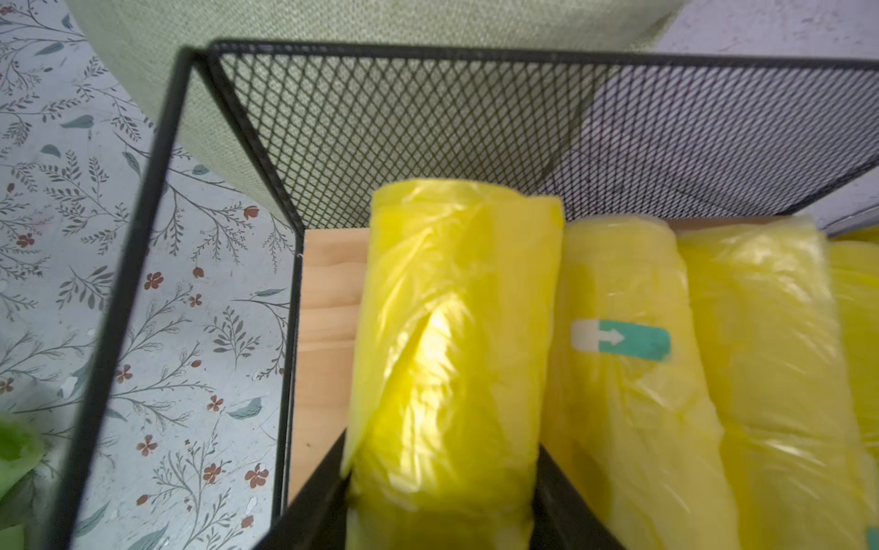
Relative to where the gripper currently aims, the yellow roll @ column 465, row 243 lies 0.2 inches right and 2.4 inches up.
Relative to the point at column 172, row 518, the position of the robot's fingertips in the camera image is higher.
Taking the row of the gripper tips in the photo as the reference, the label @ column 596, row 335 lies above it.
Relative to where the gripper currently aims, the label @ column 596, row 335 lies 2.1 inches right and 0.9 inches up.
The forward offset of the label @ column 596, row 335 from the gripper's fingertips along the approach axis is 0.8 inches.
